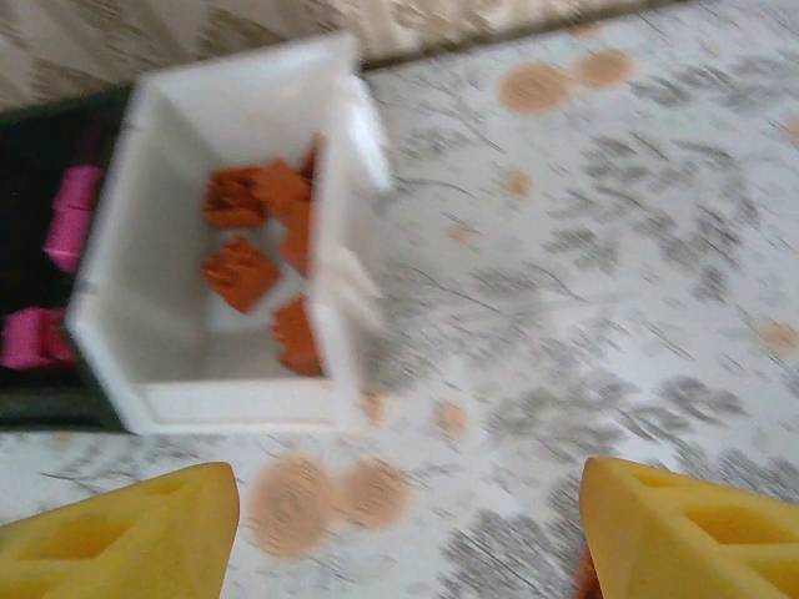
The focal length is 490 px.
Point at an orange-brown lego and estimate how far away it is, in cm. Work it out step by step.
Pixel: (240, 273)
Opposite edges: (218, 252), (261, 295)
Span in pixels = √((261 - 218)² + (295 - 252)²) = 61 px
Actual span ≈ 3.4 cm
Depth = focal length × actual span / span in pixels = 490 × 3.4 / 61 = 27.3 cm
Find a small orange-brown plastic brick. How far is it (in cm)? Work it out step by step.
Pixel: (297, 237)
Opposite edges: (293, 268), (298, 207)
Span in pixels = √((298 - 293)² + (268 - 207)²) = 61 px
Actual span ≈ 3.2 cm
Depth = focal length × actual span / span in pixels = 490 × 3.2 / 61 = 25.7 cm
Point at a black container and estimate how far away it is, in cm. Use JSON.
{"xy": [43, 137], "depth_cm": 28.9}
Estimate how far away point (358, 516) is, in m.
0.225
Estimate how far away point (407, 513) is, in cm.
22.0
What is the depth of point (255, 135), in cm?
28.1
